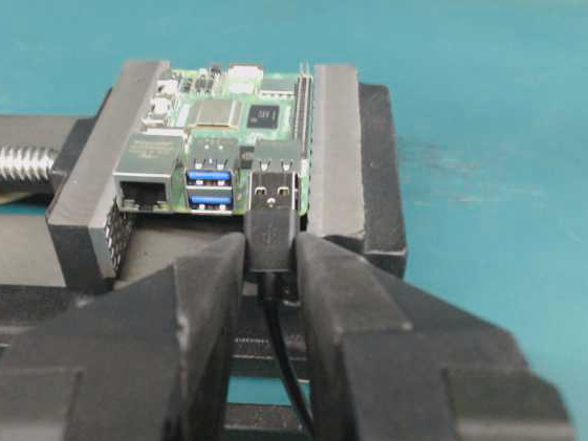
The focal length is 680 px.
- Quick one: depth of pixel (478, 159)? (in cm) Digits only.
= 32.4
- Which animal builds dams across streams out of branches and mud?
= Beavers build dams across streams with branches and mud.
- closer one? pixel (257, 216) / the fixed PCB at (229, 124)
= pixel (257, 216)
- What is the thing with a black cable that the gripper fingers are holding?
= A USB plug
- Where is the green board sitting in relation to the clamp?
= The green board is held between the two jaws of the clamp.
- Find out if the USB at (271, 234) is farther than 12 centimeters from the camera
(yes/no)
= Yes
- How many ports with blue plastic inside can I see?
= Two
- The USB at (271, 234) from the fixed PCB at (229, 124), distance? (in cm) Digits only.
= 8.0
